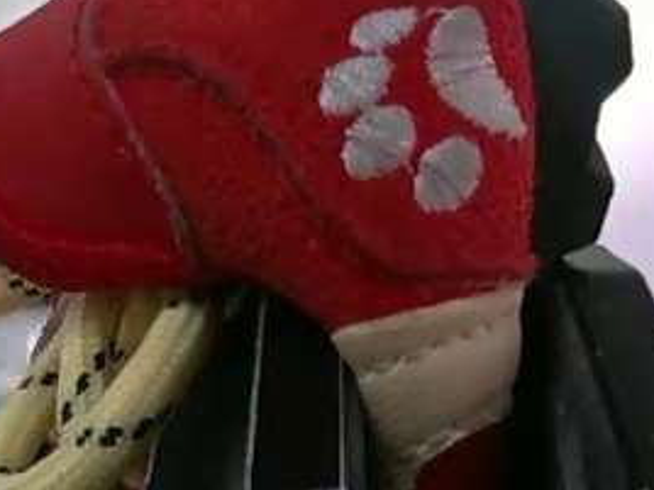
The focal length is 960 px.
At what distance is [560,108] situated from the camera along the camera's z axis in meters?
0.077

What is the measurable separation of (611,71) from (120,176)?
42 millimetres

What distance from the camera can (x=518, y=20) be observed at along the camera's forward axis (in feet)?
0.235

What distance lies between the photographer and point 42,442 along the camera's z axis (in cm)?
9.1

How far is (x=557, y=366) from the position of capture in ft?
0.236

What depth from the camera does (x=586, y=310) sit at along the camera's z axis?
73 mm

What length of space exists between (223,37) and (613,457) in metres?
0.040

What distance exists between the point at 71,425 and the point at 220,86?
0.032m

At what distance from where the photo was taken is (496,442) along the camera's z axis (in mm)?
74

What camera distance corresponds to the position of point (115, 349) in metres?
0.081

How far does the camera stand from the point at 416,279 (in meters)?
0.069

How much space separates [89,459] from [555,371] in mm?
37

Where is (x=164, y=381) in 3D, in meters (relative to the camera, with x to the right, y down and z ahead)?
(-0.012, 0.010, 0.073)

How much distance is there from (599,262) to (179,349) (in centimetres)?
3.5

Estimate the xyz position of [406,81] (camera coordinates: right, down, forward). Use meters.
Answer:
(0.006, -0.012, 0.069)

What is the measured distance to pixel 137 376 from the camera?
0.075m

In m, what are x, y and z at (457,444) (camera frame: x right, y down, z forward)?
(0.010, 0.015, 0.072)
